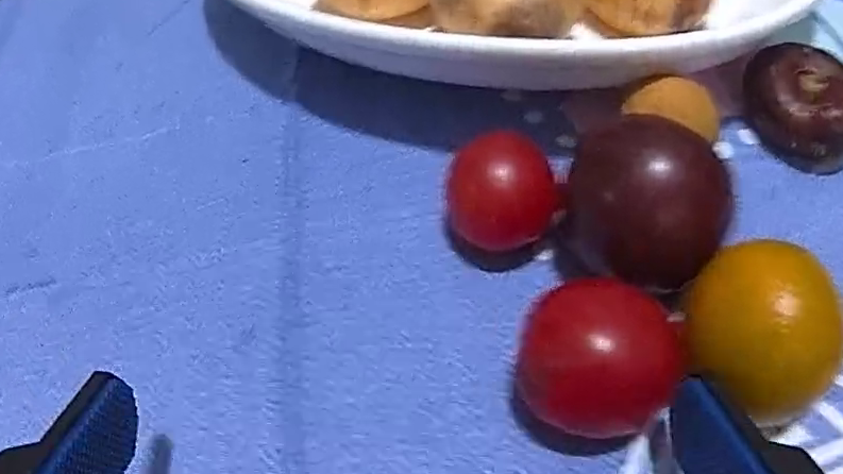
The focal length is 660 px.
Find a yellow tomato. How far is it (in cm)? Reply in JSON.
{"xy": [769, 333], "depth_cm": 10.3}
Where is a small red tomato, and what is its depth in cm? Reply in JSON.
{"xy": [503, 189], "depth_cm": 14.3}
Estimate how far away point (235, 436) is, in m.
0.131
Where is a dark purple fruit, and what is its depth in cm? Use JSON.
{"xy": [806, 104], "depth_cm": 15.9}
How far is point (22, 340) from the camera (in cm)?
15.0
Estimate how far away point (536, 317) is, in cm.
12.1
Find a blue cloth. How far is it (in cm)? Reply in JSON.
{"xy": [94, 264], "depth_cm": 16.6}
